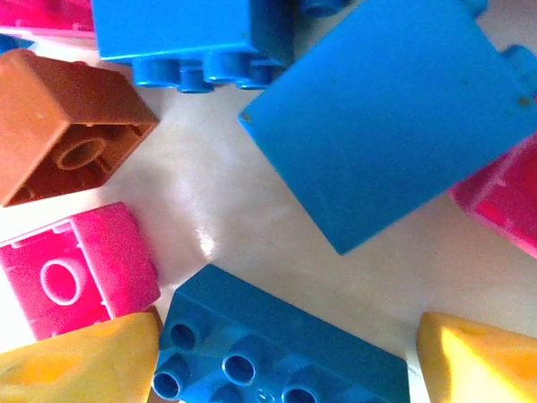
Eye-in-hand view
Q: Spin the picture half a turn in its own plane. Which side of the blue studded brick @ (279, 356) is the upturned brown brick @ (67, 127) on then, left or right?
A: Right.
Q: Would a block dropped immediately to the image-left of the blue studded brick @ (279, 356) crowd the space between the blue studded brick @ (279, 356) and the upturned brown brick @ (67, 127)?
A: Yes.
Q: Using the usual image convention with the origin at the top-left corner, which has a greater row index: the blue studded brick @ (279, 356) or the pink brick @ (76, 269)?
A: The blue studded brick.
Q: In the picture, is moving to the pink brick @ (76, 269) from the centre a move towards or away from the left edge?
A: Towards.
Q: Trimming one side off the image so that the big blue block @ (394, 104) stays in, which side goes, the left or right?
A: Left.
Q: In a depth map from this camera where larger values mean farther, would the big blue block @ (394, 104) have a smaller value than the blue studded brick @ (279, 356)?
A: Yes.
